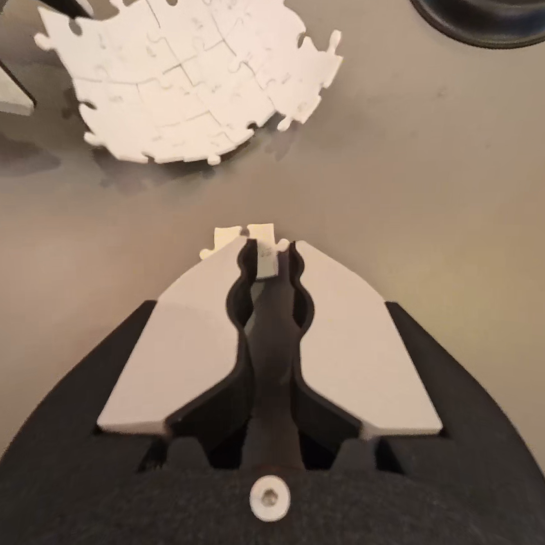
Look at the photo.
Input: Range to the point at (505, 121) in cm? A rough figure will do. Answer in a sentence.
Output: The point at (505, 121) has a depth from the camera of 15 cm.
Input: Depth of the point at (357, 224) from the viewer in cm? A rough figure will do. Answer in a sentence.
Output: From the viewpoint of this photo, the point at (357, 224) is 15 cm away.
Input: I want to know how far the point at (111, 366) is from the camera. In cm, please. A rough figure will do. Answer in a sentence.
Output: The camera's distance to the point at (111, 366) comes out to 7 cm.
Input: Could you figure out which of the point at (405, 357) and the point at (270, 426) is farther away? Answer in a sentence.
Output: Between the point at (405, 357) and the point at (270, 426), the one lying at greater depth is the point at (270, 426).
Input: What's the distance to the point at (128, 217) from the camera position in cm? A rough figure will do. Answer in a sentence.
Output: The estimated depth of the point at (128, 217) from the camera is 16 cm.
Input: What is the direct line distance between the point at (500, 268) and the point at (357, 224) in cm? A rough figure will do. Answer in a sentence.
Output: The actual distance between the point at (500, 268) and the point at (357, 224) is close to 6 cm.
